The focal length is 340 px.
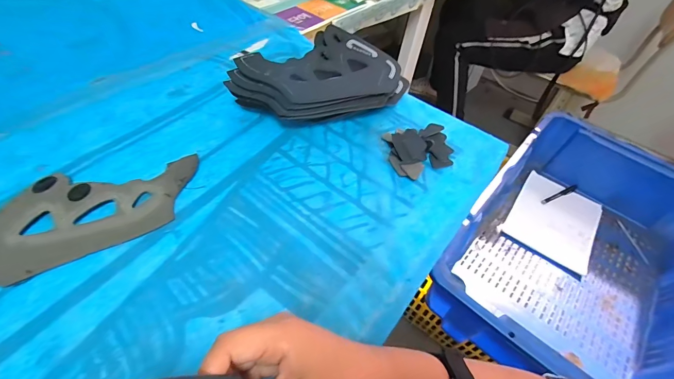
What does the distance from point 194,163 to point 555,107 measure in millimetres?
1597

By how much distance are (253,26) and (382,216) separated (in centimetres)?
48.5

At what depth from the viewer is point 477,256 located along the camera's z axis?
78.5 centimetres

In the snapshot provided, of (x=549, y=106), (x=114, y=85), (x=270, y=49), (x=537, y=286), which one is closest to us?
(x=114, y=85)

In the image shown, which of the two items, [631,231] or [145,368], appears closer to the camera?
[145,368]

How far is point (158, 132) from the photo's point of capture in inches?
17.22

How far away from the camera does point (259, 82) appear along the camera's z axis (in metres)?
0.432

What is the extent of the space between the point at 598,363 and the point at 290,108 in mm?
743

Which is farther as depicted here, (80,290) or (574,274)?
(574,274)

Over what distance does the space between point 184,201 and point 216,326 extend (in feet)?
0.482

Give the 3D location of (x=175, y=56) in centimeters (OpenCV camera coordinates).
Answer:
(-26.8, -22.2, 56.9)

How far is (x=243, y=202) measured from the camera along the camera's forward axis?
0.376m

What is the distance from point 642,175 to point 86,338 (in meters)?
1.158

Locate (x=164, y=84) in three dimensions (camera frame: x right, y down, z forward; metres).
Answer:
(-0.258, -0.157, 0.512)

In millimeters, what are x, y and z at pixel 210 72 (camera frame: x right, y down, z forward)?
(-199, -184, 538)

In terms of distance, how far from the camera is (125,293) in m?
0.302

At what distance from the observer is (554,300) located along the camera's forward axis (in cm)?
72.9

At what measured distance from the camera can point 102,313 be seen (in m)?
0.289

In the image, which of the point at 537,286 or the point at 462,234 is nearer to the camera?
the point at 462,234

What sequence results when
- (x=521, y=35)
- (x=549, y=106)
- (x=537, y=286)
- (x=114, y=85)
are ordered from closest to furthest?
(x=114, y=85), (x=537, y=286), (x=521, y=35), (x=549, y=106)

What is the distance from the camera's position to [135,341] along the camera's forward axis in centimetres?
27.5

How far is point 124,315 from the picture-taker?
289 millimetres

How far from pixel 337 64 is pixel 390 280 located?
0.306m
